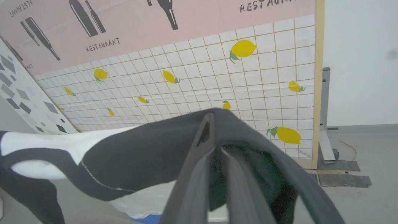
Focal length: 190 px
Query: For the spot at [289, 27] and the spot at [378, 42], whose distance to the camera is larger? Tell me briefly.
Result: The spot at [378, 42].
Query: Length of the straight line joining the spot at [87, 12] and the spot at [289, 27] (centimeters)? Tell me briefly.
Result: Estimated: 63.4 centimetres.
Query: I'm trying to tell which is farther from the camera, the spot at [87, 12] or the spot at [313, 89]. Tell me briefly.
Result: The spot at [87, 12] is the more distant one.
